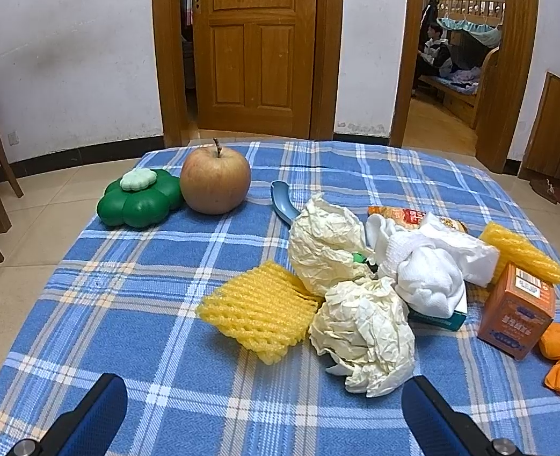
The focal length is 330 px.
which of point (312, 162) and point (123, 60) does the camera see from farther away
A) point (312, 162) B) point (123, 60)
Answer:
B
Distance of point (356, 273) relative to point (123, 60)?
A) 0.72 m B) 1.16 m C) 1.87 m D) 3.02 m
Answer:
C
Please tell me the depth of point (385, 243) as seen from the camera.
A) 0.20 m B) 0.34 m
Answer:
A
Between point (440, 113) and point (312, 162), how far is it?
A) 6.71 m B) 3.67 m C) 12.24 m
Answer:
B
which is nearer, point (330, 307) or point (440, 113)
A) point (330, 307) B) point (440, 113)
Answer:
A
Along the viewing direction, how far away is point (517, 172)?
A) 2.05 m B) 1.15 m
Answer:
A
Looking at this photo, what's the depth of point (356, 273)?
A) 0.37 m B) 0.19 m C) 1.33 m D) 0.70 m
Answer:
B
